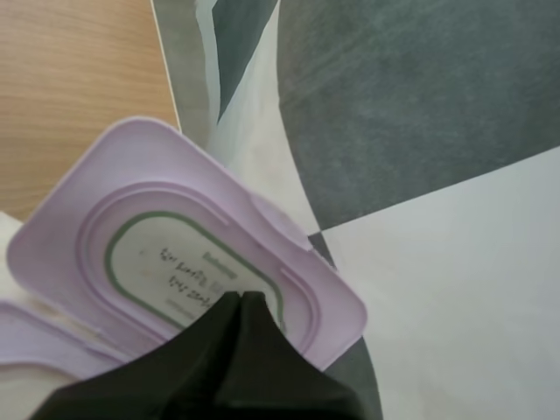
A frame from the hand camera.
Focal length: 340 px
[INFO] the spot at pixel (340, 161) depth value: 15 cm
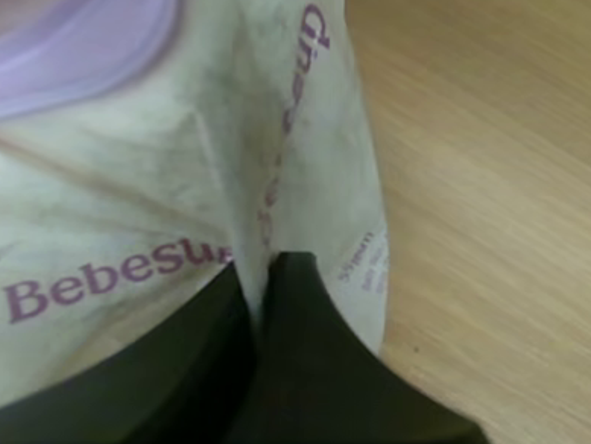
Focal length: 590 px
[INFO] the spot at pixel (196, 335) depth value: 9 cm
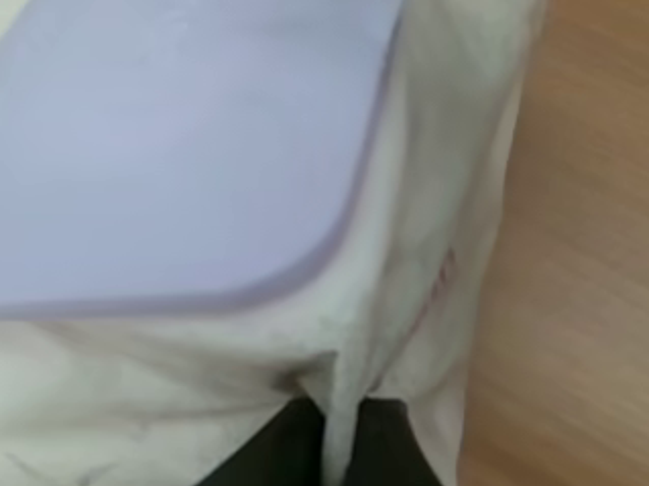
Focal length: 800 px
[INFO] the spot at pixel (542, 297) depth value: 20 cm
